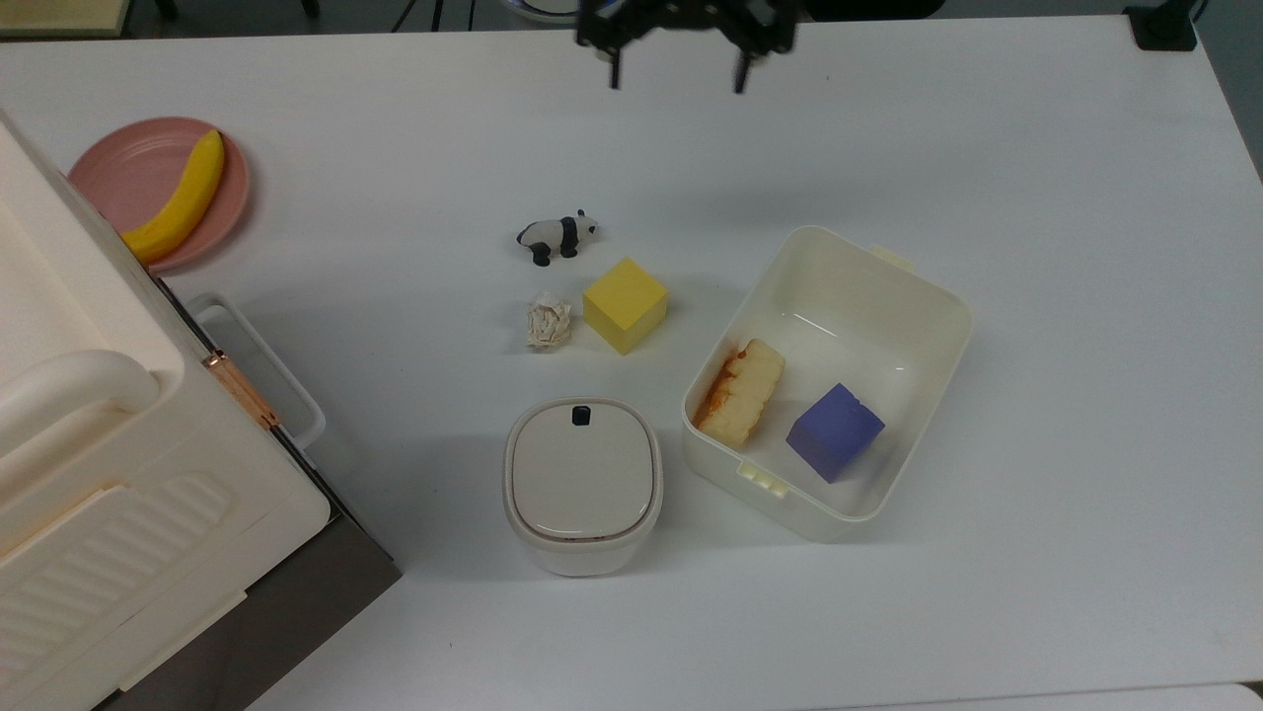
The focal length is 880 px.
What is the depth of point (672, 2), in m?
0.566
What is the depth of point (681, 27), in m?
0.596
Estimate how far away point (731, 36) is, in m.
0.594
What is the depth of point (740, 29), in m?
0.590
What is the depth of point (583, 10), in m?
0.582
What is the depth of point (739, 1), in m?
0.575
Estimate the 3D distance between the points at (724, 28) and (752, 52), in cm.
3.5
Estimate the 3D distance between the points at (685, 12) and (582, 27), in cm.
7.0
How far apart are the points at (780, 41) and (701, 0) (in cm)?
6.8
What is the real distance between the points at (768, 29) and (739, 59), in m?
0.032
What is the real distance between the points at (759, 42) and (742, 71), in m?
0.027
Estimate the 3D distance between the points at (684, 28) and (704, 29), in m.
0.013
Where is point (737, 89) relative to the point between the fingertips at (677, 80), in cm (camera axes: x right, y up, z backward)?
4.4, -0.8, 0.6
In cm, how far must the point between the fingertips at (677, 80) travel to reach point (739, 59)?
4.9
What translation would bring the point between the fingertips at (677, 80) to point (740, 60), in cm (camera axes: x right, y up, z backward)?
4.5, 0.8, 2.1
